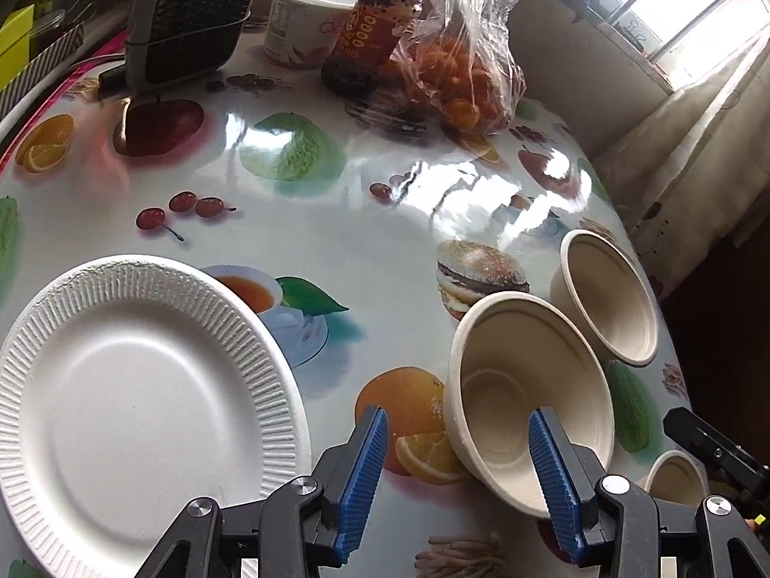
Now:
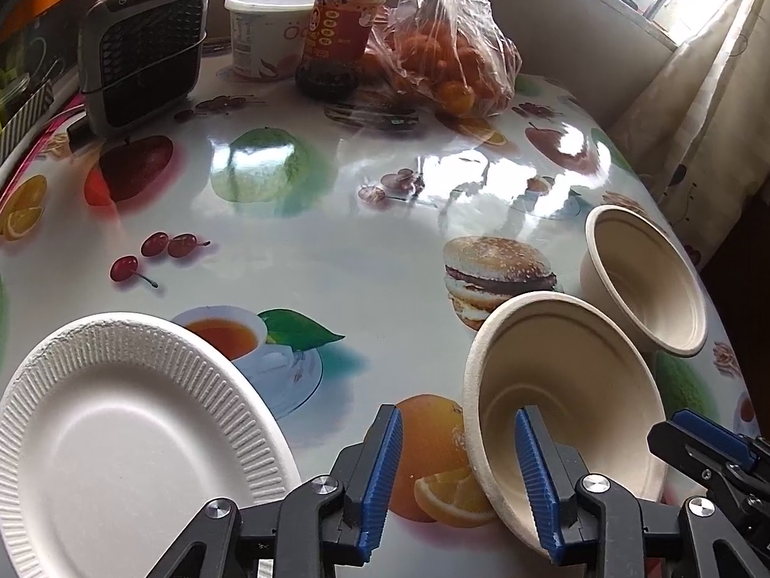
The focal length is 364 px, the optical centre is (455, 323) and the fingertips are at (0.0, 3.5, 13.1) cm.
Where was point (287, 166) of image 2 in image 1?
[309, 153]
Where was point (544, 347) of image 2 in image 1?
[513, 340]
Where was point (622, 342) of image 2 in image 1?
[582, 346]
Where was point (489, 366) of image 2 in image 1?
[468, 350]
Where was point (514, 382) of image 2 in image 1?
[486, 366]
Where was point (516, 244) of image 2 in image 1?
[498, 252]
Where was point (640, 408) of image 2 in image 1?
[592, 401]
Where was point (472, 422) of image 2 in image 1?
[454, 398]
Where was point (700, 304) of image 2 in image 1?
[654, 325]
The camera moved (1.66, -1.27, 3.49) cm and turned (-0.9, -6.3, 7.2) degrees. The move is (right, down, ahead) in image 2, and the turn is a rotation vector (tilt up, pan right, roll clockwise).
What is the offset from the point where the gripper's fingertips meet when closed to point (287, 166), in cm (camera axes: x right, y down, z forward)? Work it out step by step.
Match in image 1: (309, 153)
Lens distortion: large, but it mostly cancels out here
With the camera's turn undone = (309, 153) rotated by (0.9, 6.3, -7.2) degrees = (333, 170)
Parallax in x = 333 - 287 = 46 px
Pixels from centre = 333 - 455 = -122 px
Depth = (focal length · move right - pixels from centre · move ahead) / parallax = (364 · 1.66 - (-122) · 3.49) / 46 = (604.24 - (-425.78)) / 46 = 1030.02 / 46 = 22.4 cm
Right of the camera ≈ -12.0 cm
Down from the camera ≈ -11.2 cm
From the fingertips = (right, down, depth) - fingertips = (-12.0, -11.2, 22.4) - (0.0, 3.5, 13.1) = (-12.0, -14.7, 9.3) cm
Between the fingers? no
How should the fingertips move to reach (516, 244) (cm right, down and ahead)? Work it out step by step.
Match in image 1: (498, 252)
Lens distortion: small
With the camera's turn undone = (498, 252) rotated by (0.9, 6.3, -7.2) degrees = (529, 237)
Parallax in x = 529 - 516 = 13 px
Pixels from centre = 529 - 455 = 74 px
Depth = (focal length · move right - pixels from centre · move ahead) / parallax = (364 · 1.66 - 74 · 3.49) / 13 = (604.24 - 258.26) / 13 = 345.98 / 13 = 26.6 cm
Right of the camera ≈ 4.6 cm
Down from the camera ≈ -5.9 cm
From the fingertips = (right, down, depth) - fingertips = (4.6, -5.9, 26.6) - (0.0, 3.5, 13.1) = (4.6, -9.4, 13.5) cm
Between the fingers? no
